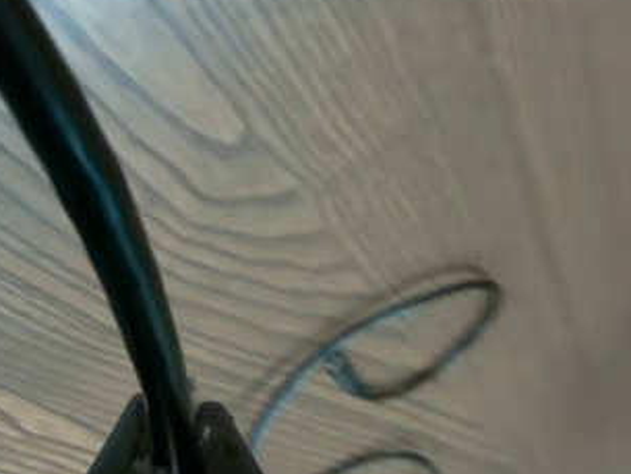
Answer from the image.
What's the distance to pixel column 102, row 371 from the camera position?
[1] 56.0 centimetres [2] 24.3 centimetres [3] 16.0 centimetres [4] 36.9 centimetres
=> [2] 24.3 centimetres
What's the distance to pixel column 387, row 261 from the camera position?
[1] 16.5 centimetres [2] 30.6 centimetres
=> [2] 30.6 centimetres
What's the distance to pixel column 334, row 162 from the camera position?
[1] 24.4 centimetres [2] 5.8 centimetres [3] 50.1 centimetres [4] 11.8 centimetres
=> [1] 24.4 centimetres
